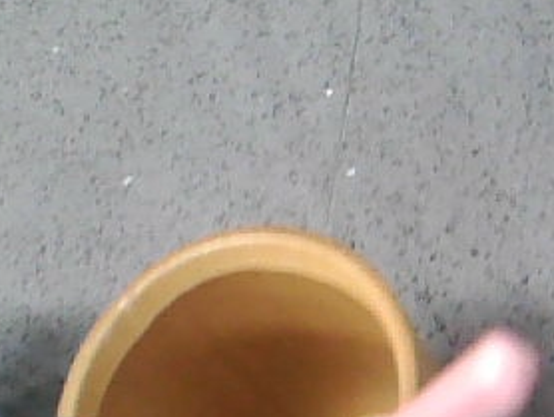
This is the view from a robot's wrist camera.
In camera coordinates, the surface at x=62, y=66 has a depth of 48 centimeters.
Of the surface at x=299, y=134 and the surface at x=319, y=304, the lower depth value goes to the surface at x=319, y=304.
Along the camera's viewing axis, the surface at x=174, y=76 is 45 centimeters out.
